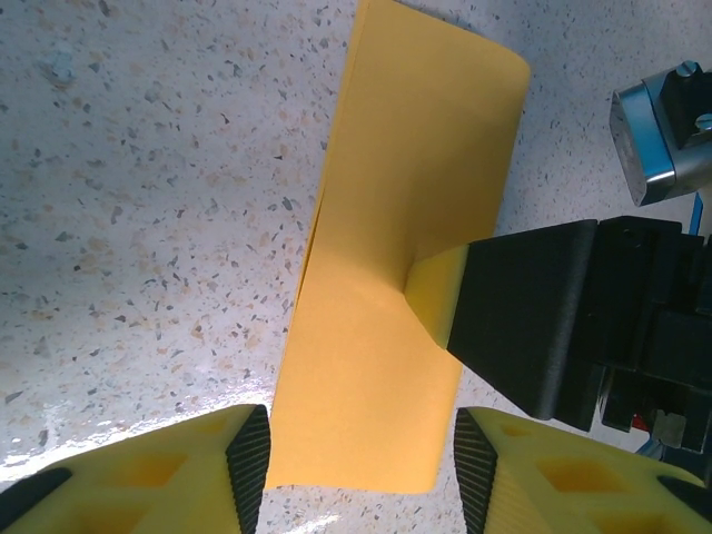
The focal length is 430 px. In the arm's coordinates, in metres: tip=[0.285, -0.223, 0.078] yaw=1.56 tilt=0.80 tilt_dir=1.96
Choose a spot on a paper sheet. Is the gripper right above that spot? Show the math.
Paper sheet: pixel (431, 99)
Spot straight below the gripper: (220, 341)
Error right in the image ≈ 0.099 m
Error up in the image ≈ 0.087 m
Image right, in the arm's axes = (cos(yaw), sin(yaw)) = (cos(1.56), sin(1.56)) = (0.011, 1.000)
Image up, in the arm's axes = (-sin(yaw), cos(yaw)) = (-1.000, 0.011)
Move = error right × image right + error up × image up = 0.099 × (0.011, 1.000) + 0.087 × (-1.000, 0.011) = (-0.086, 0.100) m
New position = tip + move = (0.285, -0.223) + (-0.086, 0.100) = (0.199, -0.123) m
Distance to move = √((-0.086)² + 0.100²) = 0.132 m
Lined up (within 0.02 m)? 0.132 ≥ 0.02, so no
